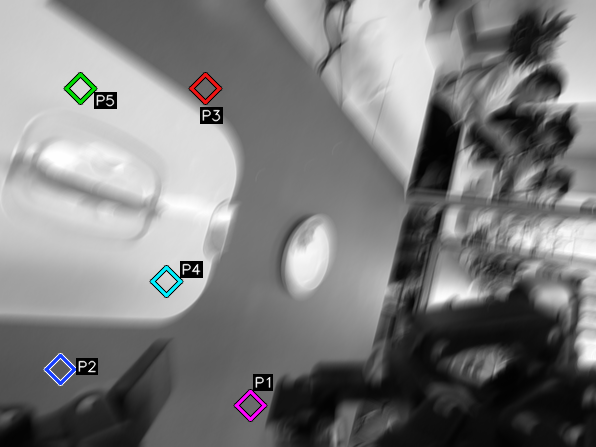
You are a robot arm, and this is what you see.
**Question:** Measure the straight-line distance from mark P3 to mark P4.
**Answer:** Around 33.4 cm.

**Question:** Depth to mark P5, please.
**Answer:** Roughly 29.2 cm from the viewpoint.

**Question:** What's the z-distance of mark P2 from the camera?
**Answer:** The camera is 45.1 cm from mark P2.

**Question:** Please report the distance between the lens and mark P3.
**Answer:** 56.8 cm from the camera.

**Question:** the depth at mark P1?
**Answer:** It's roughly 78.2 cm from the lens.

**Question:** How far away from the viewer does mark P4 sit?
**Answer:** 38.4 cm from the camera.

